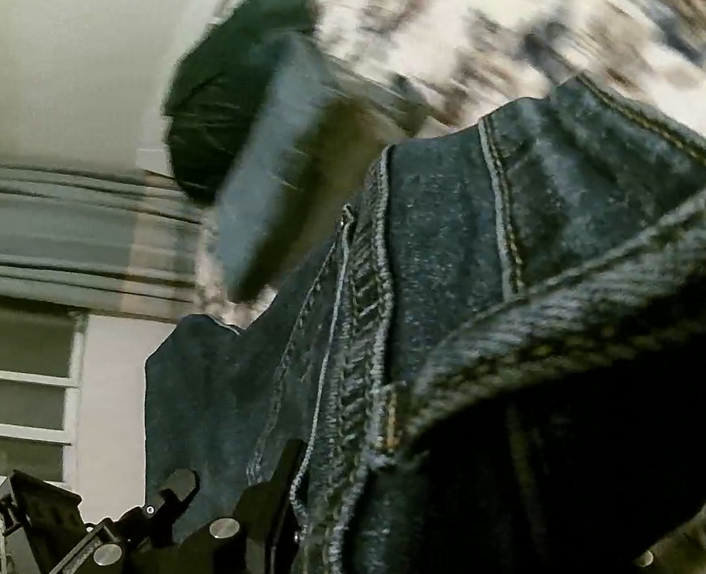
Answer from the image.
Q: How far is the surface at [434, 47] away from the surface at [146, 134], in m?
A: 1.76 m.
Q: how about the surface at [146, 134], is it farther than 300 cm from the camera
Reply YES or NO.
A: NO.
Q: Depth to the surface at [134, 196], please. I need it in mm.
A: 1887 mm.
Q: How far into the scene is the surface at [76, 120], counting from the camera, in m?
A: 1.55 m.
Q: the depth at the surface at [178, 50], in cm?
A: 148 cm.
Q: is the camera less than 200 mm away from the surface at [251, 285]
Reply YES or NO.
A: NO.
